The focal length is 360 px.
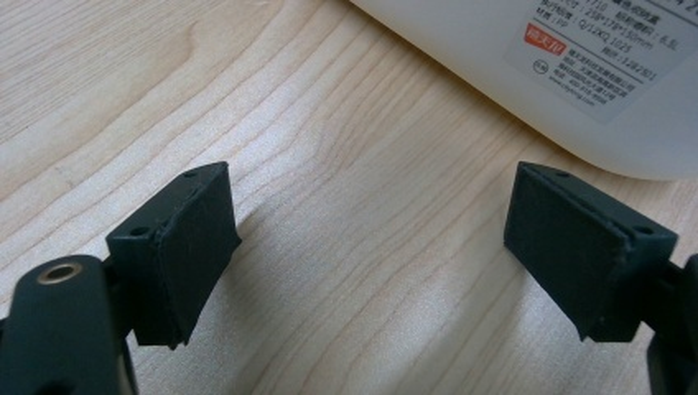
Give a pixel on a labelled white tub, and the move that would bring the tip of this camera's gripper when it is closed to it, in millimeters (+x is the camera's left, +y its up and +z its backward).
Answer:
(578, 74), offset (-51, 25, 22)

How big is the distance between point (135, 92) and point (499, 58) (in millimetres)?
121

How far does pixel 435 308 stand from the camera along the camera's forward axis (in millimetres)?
100

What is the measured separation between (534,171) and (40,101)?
6.33 inches

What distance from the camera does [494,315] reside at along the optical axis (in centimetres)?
9.9

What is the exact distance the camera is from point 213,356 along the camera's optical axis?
9.4cm

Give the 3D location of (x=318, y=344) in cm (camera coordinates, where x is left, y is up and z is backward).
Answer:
(0.8, -3.9, -9.6)

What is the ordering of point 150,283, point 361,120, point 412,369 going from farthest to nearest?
point 361,120, point 412,369, point 150,283

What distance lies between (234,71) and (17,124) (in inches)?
2.93

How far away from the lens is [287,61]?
0.133 metres

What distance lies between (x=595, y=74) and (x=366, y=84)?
0.071 meters

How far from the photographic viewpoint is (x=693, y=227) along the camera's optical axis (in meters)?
0.110

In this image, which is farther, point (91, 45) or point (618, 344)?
point (91, 45)

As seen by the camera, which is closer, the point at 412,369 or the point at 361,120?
the point at 412,369

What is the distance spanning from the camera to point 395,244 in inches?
4.20

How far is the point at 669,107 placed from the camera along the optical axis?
7.8 cm

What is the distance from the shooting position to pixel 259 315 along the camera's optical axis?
9.8cm

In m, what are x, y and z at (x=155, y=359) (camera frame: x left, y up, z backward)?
(0.051, -0.043, -0.093)

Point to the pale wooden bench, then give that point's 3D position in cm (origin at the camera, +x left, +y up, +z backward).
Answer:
(346, 165), at (0.1, 1.1, -11.7)
